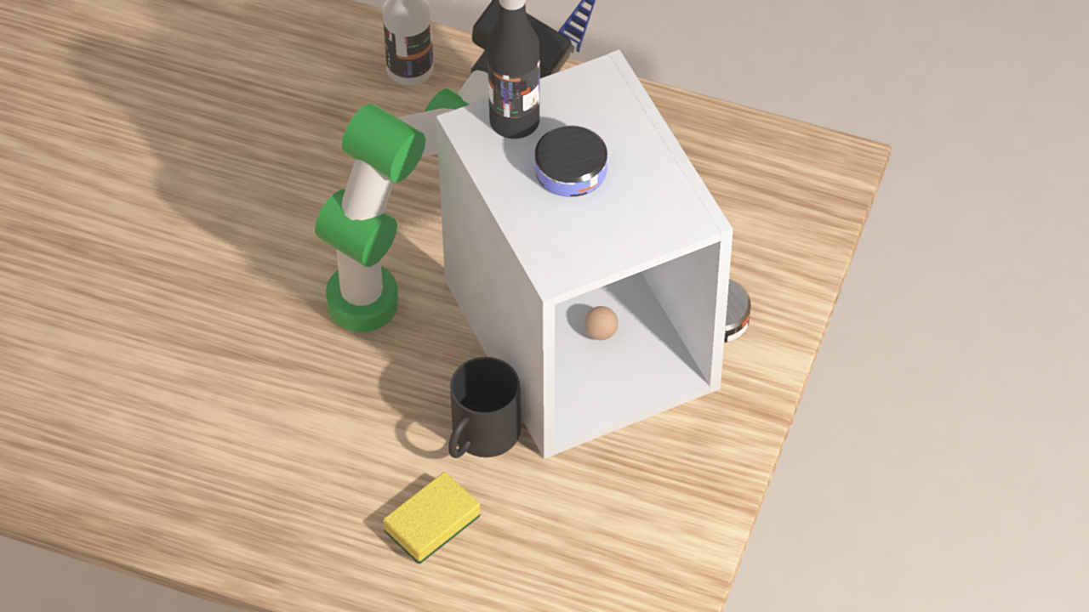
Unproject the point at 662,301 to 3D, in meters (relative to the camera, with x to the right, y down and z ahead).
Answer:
(0.148, -0.006, 3.801)

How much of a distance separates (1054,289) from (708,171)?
41.33 inches

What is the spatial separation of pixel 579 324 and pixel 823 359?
1.01 metres

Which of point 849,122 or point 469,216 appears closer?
point 469,216

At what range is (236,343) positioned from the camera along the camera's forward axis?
12.462ft

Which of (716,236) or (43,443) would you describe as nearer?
(716,236)

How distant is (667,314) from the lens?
12.474ft

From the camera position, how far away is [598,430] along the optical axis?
145.82 inches

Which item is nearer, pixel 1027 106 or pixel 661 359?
pixel 661 359

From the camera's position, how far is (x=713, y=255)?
3.54 m

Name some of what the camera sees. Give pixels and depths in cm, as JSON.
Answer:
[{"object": "sponge", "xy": [431, 518], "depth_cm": 361.6}, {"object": "mug", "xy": [484, 408], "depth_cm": 373.6}]

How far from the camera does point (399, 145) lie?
360.1 cm

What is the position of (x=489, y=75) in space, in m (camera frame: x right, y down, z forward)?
(-0.063, -0.267, 3.497)

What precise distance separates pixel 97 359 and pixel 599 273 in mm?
715

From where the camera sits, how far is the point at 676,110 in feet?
13.17

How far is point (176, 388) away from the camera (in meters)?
3.76

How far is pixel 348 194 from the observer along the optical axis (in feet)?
12.02

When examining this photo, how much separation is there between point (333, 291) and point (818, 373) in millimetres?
1152
